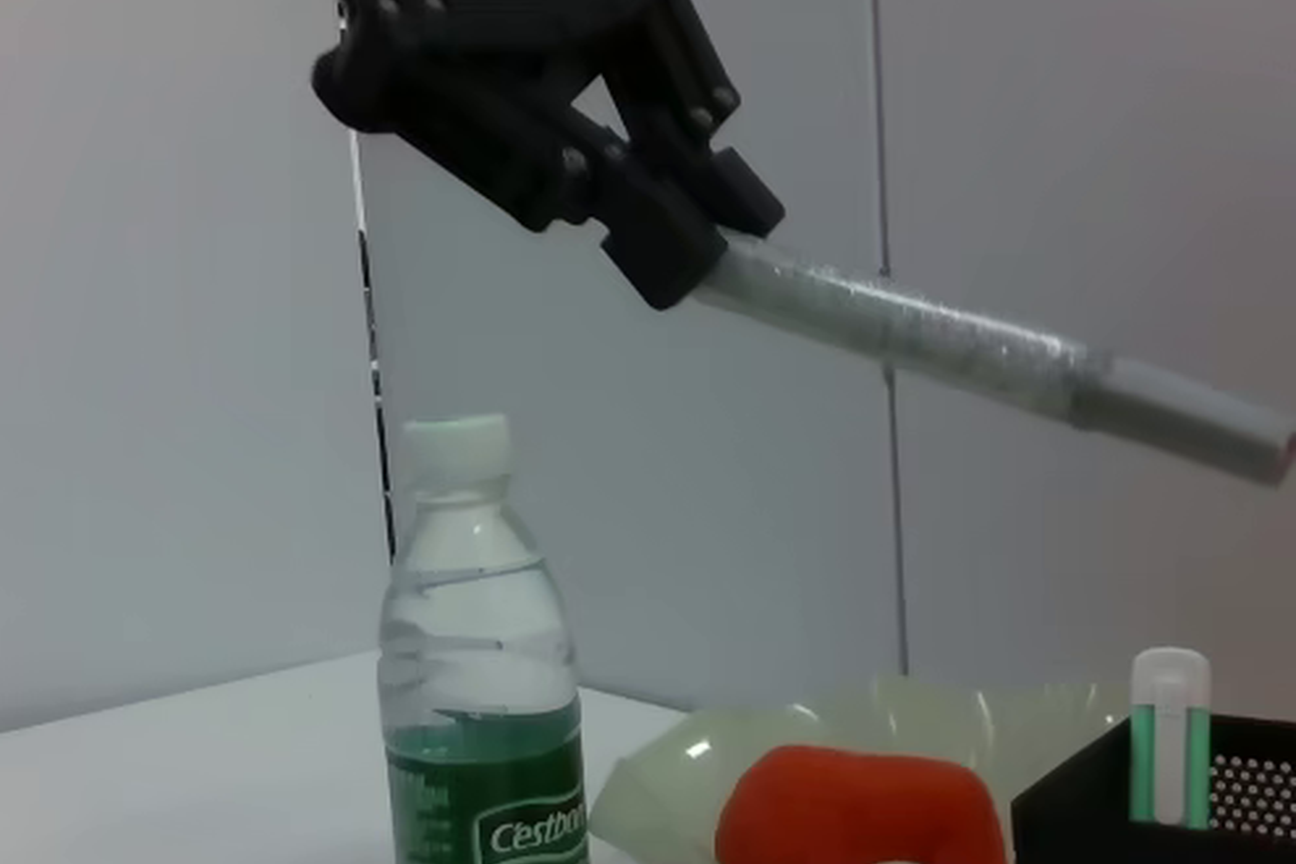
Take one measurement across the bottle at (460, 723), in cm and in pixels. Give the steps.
Real span ≈ 5.7 cm
Edge pixels: (383, 731), (578, 713)
Apparent span = √((578 - 383)² + (731 - 713)²) = 196 px
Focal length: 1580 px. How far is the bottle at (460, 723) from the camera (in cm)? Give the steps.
Depth = focal length · real span / apparent span = 1580 · 5.7 / 196 = 45.9 cm
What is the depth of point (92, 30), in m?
0.888
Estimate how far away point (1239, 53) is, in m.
0.522
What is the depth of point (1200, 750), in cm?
32.7
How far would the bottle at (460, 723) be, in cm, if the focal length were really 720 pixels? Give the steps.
Depth = focal length · real span / apparent span = 720 · 5.7 / 196 = 20.9 cm
